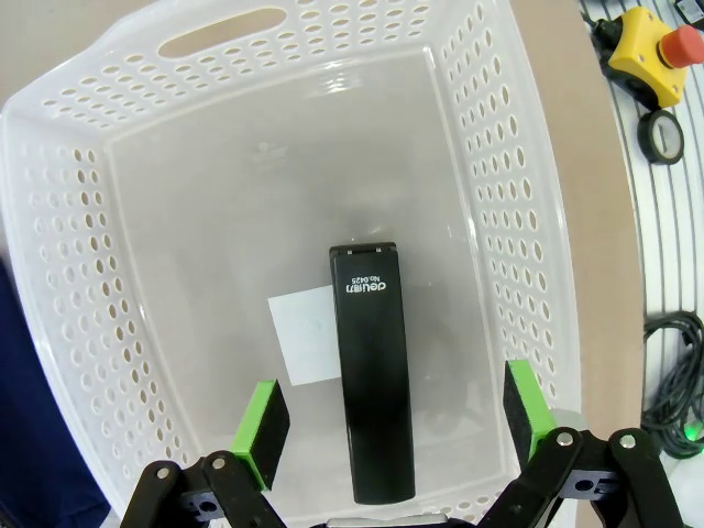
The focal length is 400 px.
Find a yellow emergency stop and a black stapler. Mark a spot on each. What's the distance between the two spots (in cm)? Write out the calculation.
Yellow emergency stop: at (651, 42), depth ~ 25.0 cm
Black stapler: at (373, 375), depth ~ 16.1 cm
Difference across the image ~ 37.0 cm
Depth difference = 25.0 - 16.1 = 8.9 cm
Distance = sqrt(difference across the image**2 + depth difference**2) = sqrt(37.0**2 + 8.9**2) = 38.1 cm
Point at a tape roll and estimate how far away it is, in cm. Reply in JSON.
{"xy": [662, 134], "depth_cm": 29.9}
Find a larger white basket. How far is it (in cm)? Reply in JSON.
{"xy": [66, 276], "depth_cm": 15.1}
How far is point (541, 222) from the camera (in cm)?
13.4
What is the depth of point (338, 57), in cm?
17.9
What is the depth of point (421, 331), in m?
0.206
